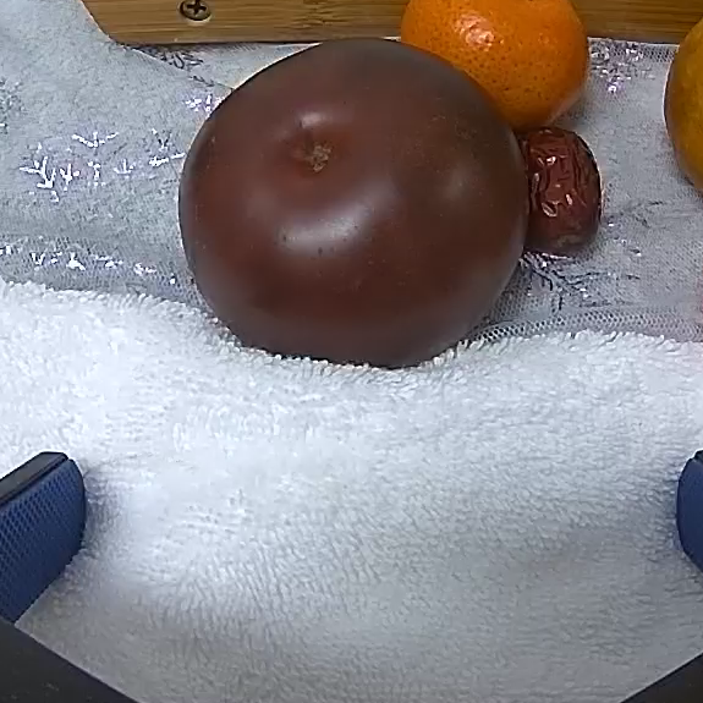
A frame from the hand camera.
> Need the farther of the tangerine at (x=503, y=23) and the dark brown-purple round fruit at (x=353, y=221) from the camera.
tangerine
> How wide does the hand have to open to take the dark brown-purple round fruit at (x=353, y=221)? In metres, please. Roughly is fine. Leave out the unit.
0.06
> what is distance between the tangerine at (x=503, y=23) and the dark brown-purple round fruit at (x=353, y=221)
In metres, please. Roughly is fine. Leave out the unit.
0.07
